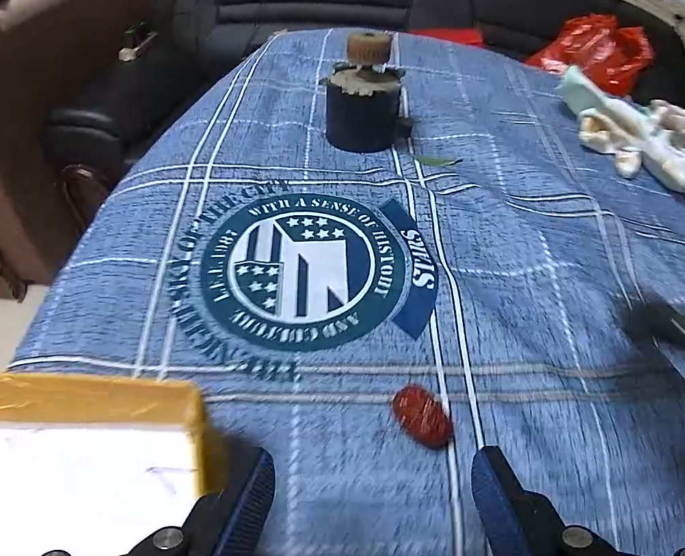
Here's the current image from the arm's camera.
What's the range from the camera to pixel x=220, y=507? In cm, please. A rough figure will do. Answer in JSON. -> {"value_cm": 8}
Pick the farther one: pixel x=323, y=313 or pixel x=436, y=475. Answer in JSON. -> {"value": "pixel x=323, y=313"}
Depth ordering question: pixel x=418, y=251 in front of pixel x=316, y=94 relative to the camera? Answer in JSON. -> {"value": true}
In this photo, does pixel x=210, y=80 lie less than 300cm from the point the shot was taken from? Answer in JSON. -> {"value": true}
